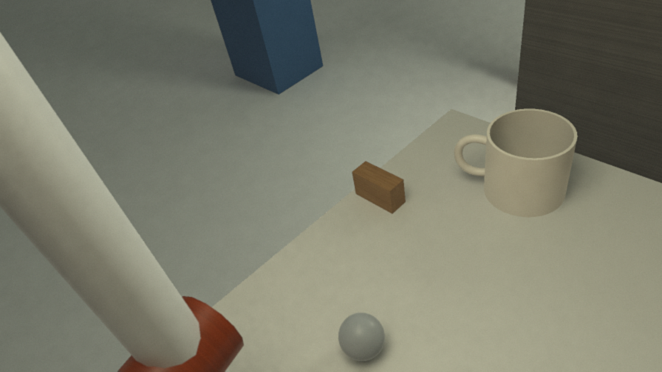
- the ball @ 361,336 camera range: 44.9 centimetres.
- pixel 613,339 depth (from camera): 45.1 centimetres.
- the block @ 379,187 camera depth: 59.6 centimetres.
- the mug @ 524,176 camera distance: 53.4 centimetres.
